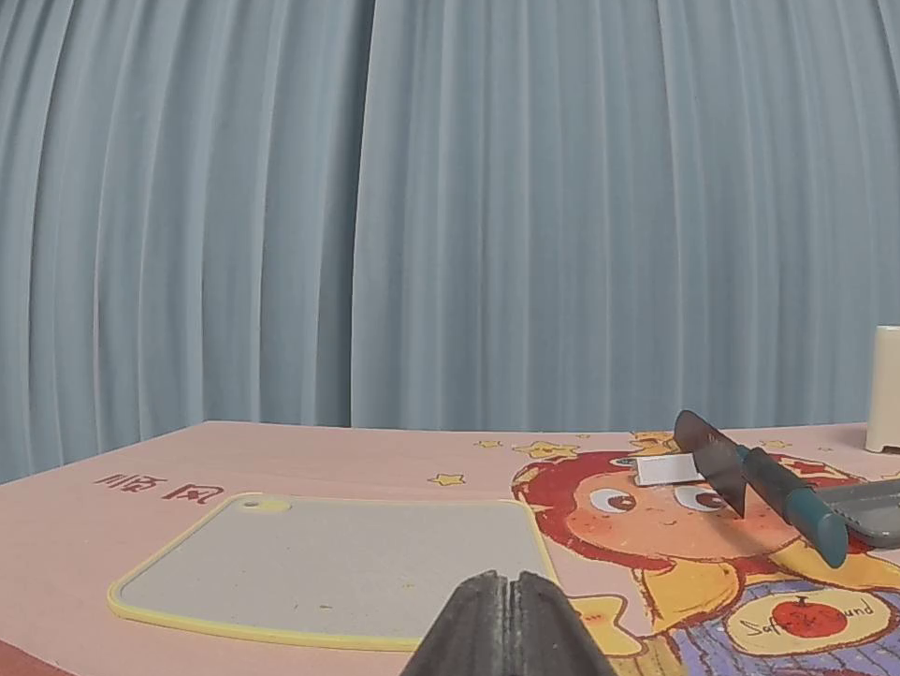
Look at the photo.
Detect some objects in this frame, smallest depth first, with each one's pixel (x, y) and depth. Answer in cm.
- knife with teal handle: [730, 467]; 36.1 cm
- small white box: [668, 468]; 44.8 cm

